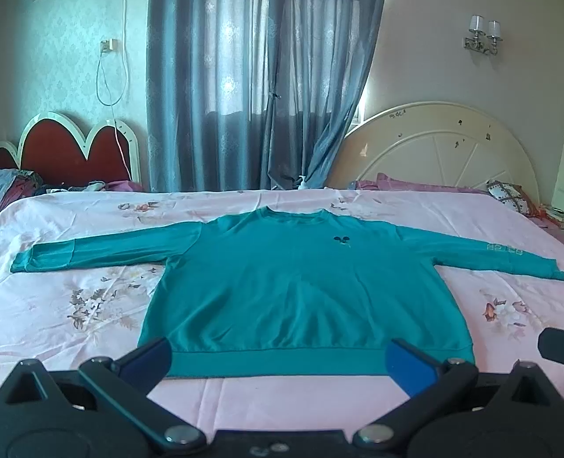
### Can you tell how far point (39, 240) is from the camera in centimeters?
64.6 centimetres.

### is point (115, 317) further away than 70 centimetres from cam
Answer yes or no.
No.

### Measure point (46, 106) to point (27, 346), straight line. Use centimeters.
210.7 centimetres.

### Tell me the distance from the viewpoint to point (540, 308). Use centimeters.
44.0 centimetres.

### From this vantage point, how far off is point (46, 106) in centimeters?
168.8 centimetres.

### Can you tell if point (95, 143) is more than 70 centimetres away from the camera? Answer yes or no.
Yes.

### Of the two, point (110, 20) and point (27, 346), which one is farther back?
Point (110, 20).

